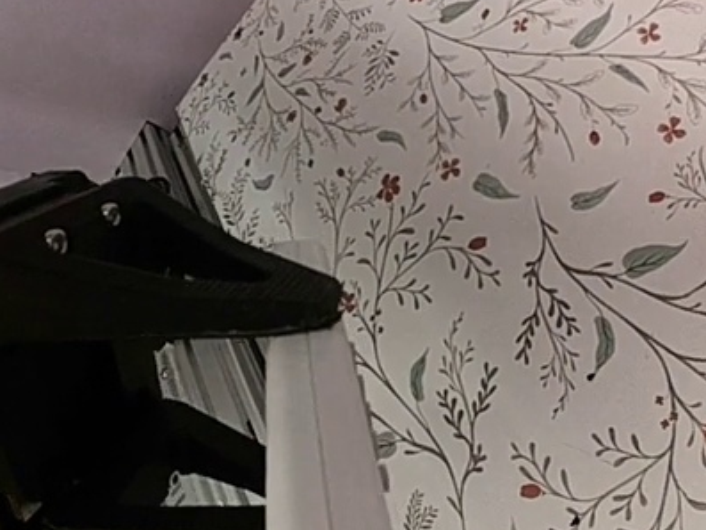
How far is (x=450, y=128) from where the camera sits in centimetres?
36.1

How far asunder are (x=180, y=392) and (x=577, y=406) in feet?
1.066

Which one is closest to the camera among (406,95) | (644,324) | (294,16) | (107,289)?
(107,289)

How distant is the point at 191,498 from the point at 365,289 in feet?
0.688

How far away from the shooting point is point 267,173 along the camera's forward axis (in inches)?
18.92

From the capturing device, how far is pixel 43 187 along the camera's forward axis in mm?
143

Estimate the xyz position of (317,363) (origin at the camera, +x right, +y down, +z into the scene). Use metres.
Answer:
(-0.006, 0.018, 0.109)

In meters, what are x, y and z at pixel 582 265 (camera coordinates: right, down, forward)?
(0.110, 0.000, 0.277)

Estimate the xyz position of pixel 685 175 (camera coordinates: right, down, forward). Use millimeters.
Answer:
(154, -43, 252)

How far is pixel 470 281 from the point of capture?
1.045 ft

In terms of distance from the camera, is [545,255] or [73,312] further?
[545,255]

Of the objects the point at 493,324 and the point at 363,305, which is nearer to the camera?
the point at 493,324

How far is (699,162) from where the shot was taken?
0.815 ft

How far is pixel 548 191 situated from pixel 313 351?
22.5 cm

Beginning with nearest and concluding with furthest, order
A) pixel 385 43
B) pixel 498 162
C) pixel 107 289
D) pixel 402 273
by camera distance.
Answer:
1. pixel 107 289
2. pixel 498 162
3. pixel 402 273
4. pixel 385 43

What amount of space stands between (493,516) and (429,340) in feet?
0.333

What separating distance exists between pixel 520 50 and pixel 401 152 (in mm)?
100

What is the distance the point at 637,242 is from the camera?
0.854 ft

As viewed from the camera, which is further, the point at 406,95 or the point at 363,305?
the point at 406,95

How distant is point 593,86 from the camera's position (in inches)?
11.82

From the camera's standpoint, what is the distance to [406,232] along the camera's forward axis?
1.185ft

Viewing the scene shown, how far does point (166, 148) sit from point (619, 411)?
21.45 inches

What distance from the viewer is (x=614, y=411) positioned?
0.244 m
